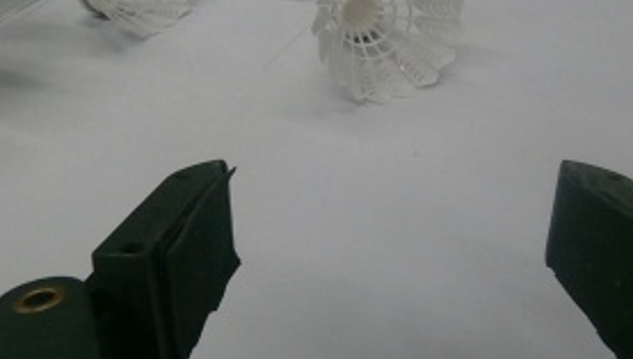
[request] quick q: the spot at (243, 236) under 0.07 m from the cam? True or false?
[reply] false
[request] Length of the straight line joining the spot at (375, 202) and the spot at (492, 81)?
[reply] 0.09 m
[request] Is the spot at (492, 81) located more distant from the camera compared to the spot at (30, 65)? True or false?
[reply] false
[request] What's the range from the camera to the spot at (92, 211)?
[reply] 0.20 m
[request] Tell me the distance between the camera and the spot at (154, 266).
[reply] 0.07 m
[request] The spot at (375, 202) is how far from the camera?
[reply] 0.18 m
